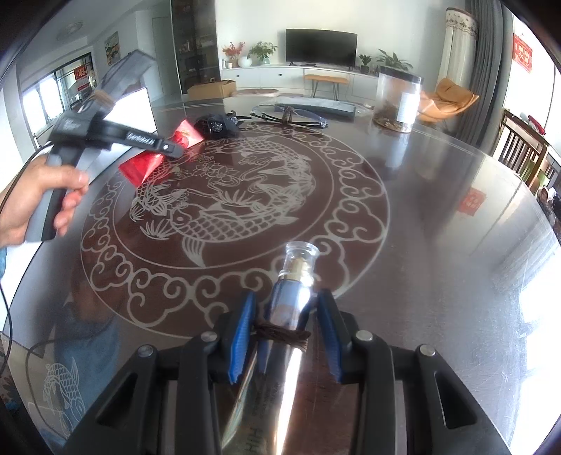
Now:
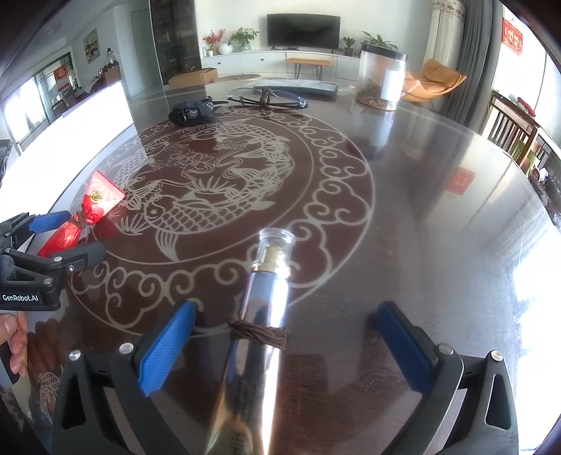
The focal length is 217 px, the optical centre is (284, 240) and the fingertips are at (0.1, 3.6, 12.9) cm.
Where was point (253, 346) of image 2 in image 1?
[277, 347]
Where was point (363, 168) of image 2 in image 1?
[380, 189]
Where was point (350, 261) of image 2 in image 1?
[366, 275]
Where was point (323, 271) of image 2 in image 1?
[341, 283]
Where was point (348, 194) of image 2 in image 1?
[365, 213]
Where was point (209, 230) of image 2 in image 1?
[235, 240]
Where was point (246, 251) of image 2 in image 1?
[271, 261]
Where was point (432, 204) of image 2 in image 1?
[444, 224]
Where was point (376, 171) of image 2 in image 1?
[391, 192]
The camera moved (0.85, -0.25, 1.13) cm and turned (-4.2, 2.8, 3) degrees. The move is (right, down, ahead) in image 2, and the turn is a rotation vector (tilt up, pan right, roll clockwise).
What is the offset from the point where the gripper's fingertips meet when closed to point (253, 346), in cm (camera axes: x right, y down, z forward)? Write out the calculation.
Same point in image 1: (277, 347)
Lens distortion: too large to triangulate
Depth by eye ≈ 8.3 cm
Right of the camera ≈ -1.3 cm
Down from the camera ≈ 4.5 cm
Offset = (right, down, depth) - fingertips = (-1.3, 4.5, 8.3) - (0.1, 3.6, 12.9) = (-1.4, 0.9, -4.6) cm
Between the fingers? maybe
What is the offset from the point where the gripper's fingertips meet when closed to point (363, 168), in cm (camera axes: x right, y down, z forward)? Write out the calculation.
Same point in image 1: (380, 189)
Lens distortion: small
Corrected for the turn = (380, 189) rotated by (4.2, -2.8, -3) degrees = (366, 168)
Parallax in x = 366 - 363 = 3 px, too small to triangulate
Depth by eye ≈ 18.9 cm
Right of the camera ≈ 7.6 cm
Down from the camera ≈ -6.9 cm
Offset = (right, down, depth) - fingertips = (7.6, -6.9, 18.9) - (0.1, 3.6, 12.9) = (7.5, -10.5, 6.0) cm
Between the fingers? no
